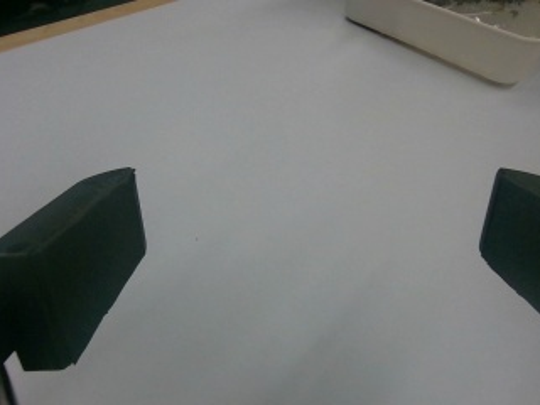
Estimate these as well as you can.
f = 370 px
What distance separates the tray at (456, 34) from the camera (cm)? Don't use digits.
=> Thirty-five centimetres
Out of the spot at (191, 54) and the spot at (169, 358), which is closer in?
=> The spot at (169, 358)
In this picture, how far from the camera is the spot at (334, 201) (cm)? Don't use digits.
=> Twenty-four centimetres
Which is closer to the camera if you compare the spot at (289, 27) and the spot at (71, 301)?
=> The spot at (71, 301)
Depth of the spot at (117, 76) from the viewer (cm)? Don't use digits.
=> Thirty-three centimetres
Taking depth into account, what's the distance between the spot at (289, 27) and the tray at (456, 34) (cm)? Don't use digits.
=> Eighteen centimetres
